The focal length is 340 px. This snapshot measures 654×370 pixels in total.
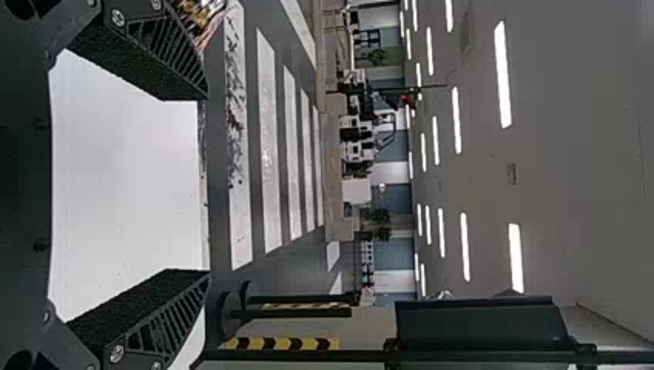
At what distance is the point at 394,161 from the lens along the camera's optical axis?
12878mm

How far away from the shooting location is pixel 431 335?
4.944 ft

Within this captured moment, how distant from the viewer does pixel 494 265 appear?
475.8 cm

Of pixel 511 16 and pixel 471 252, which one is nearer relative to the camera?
pixel 511 16

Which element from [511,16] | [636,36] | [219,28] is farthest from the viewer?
[511,16]

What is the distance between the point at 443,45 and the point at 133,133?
25.880 feet

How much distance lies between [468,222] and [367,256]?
778.8 cm

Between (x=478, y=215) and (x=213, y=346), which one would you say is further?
(x=478, y=215)

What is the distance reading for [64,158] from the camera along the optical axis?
401mm

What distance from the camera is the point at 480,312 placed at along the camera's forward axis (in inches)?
59.75

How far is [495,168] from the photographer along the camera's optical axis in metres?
4.531

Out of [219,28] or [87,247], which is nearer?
[87,247]

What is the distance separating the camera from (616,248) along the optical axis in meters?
2.259

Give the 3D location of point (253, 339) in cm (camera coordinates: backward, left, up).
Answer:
(-233.2, 54.9, -109.6)

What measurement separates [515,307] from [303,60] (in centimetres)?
495.7

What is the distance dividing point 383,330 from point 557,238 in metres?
1.827

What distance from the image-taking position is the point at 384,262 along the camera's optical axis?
523.71 inches

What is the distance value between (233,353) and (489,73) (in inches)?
183.02

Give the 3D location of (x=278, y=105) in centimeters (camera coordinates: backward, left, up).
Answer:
(-395.0, 63.5, 92.0)

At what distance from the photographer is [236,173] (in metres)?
2.703

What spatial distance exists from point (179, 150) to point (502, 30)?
4.441m

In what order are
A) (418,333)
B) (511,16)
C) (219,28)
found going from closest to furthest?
(418,333), (219,28), (511,16)

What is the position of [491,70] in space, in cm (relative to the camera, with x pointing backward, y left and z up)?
(-450.4, -214.9, 153.6)
